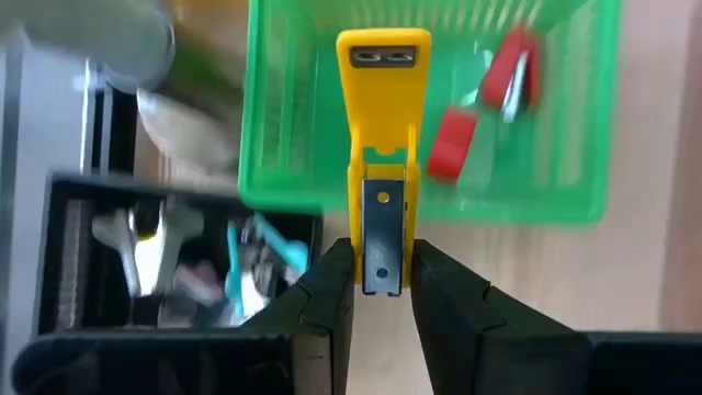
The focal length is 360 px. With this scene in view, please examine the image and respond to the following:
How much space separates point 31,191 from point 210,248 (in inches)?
5.78

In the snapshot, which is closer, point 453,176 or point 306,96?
point 453,176

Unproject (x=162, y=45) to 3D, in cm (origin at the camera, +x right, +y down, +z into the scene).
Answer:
(-8.0, -6.6, 14.8)

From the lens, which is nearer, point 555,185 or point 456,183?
point 555,185

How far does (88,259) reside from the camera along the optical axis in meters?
0.213

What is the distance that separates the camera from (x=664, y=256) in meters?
0.184

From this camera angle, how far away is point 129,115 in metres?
0.229

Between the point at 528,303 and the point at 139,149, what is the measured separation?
0.261 metres

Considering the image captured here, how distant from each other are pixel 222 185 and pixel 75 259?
0.093 meters

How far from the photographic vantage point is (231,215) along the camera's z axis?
0.208m

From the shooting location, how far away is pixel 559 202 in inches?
5.68

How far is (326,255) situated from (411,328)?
0.138 metres

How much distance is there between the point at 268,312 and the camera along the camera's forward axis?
64 mm

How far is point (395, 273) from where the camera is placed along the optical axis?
3.64 inches

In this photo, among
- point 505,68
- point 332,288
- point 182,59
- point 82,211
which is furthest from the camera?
point 82,211

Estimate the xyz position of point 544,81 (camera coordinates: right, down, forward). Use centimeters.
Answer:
(9.7, -6.1, 18.0)

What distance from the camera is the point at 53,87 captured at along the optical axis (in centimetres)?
23.4

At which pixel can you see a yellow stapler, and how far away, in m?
[382,143], 0.090 m
